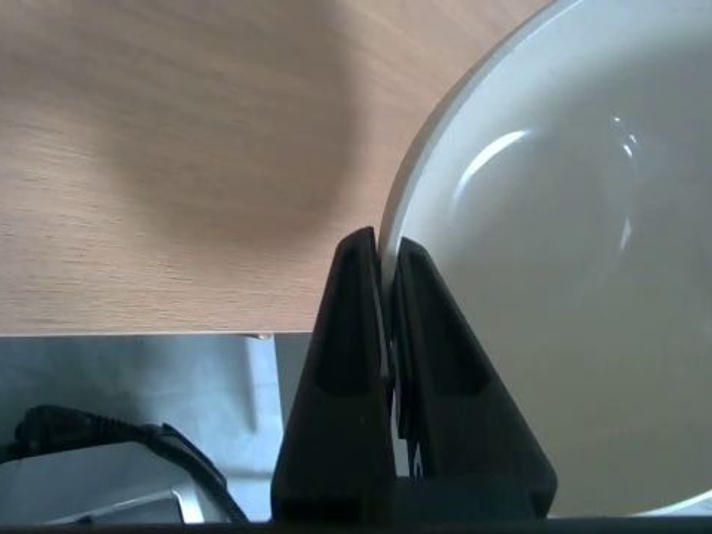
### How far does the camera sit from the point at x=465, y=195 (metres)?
0.147 m

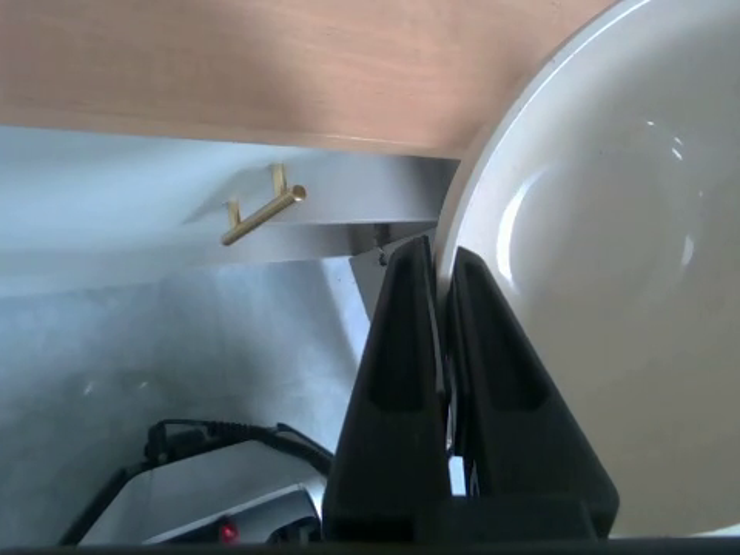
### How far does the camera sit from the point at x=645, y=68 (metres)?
0.128 m

